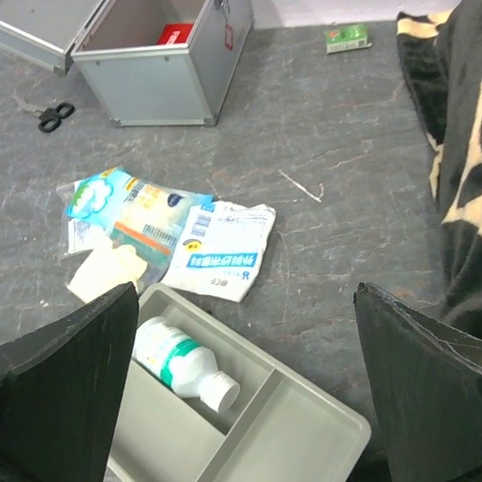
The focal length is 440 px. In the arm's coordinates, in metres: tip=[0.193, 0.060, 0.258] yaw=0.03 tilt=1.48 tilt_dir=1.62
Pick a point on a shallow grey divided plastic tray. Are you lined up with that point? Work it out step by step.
Shallow grey divided plastic tray: at (288, 437)
Going straight down, the gripper lands at: (314, 429)
Offset right in the image ≈ -0.021 m
Offset up in the image ≈ -0.005 m
Image right, in the arm's axes = (cos(yaw), sin(yaw)) = (cos(0.03), sin(0.03)) = (1.000, 0.030)
Image up, in the arm's axes = (-sin(yaw), cos(yaw)) = (-0.030, 1.000)
Move = offset right * image right + offset up * image up = -0.021 * (1.000, 0.030) + (-0.005) * (-0.030, 1.000) = (-0.021, -0.006) m
Goal = tip + move = (0.193, 0.060) + (-0.021, -0.006) = (0.172, 0.054) m
Length of the move = sqrt((-0.021)^2 + (-0.006)^2) = 0.022 m
Lined up (within 0.02 m)? 0.022 >= 0.02, so no
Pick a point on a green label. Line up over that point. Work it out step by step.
Green label: at (188, 345)
Going straight down, the gripper lands at: (314, 429)
Offset right in the image ≈ -0.098 m
Offset up in the image ≈ 0.062 m
Image right, in the arm's axes = (cos(yaw), sin(yaw)) = (cos(0.03), sin(0.03)) = (1.000, 0.030)
Image up, in the arm's axes = (-sin(yaw), cos(yaw)) = (-0.030, 1.000)
Move = offset right * image right + offset up * image up = -0.098 * (1.000, 0.030) + 0.062 * (-0.030, 1.000) = (-0.100, 0.059) m
Goal = tip + move = (0.193, 0.060) + (-0.100, 0.059) = (0.093, 0.119) m
Length of the move = sqrt((-0.100)^2 + 0.059^2) = 0.116 m
Lined up to begin with (within 0.02 m)? 0.116 >= 0.02, so no
